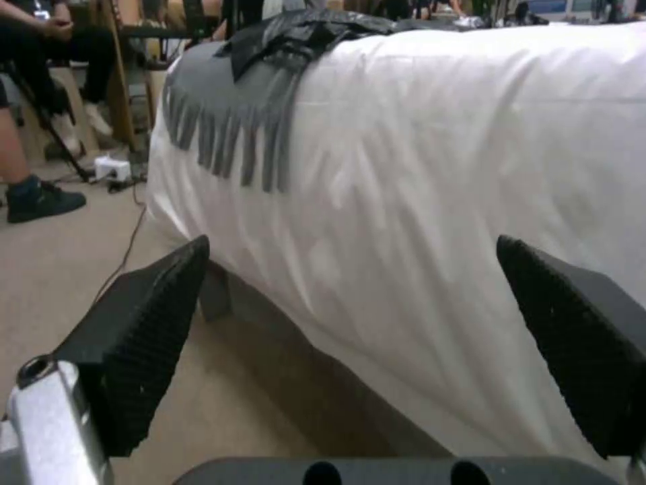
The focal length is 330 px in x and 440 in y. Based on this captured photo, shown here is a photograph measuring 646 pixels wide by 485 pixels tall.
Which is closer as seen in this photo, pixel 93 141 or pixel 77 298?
pixel 77 298

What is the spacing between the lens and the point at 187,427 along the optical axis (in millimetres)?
690

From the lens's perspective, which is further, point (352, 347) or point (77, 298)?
point (77, 298)

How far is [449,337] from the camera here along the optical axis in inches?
12.36

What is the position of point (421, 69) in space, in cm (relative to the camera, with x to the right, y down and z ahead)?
(9.5, -12.8, 32.3)

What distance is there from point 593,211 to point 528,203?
4.1cm

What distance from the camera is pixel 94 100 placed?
231.7cm

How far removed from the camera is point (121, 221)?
145.6cm

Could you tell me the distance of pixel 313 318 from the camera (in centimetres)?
47.7

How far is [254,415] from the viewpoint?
0.713 metres

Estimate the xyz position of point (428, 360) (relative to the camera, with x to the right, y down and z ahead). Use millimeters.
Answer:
(106, 91, 340)

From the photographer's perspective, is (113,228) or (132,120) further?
(132,120)

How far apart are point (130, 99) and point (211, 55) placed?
2.222m

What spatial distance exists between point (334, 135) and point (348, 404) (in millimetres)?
503

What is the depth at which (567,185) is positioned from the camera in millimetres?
243

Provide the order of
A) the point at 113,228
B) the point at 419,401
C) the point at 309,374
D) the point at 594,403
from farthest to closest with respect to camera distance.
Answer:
the point at 113,228, the point at 309,374, the point at 419,401, the point at 594,403

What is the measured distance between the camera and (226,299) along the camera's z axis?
0.974 meters

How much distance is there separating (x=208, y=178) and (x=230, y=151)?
0.331 feet

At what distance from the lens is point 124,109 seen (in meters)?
2.379

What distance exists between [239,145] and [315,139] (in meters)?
0.187

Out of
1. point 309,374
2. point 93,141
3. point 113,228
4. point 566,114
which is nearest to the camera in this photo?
point 566,114

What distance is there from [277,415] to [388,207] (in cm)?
51.0

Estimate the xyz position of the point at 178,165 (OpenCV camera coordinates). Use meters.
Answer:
(-0.324, -0.129, 0.722)
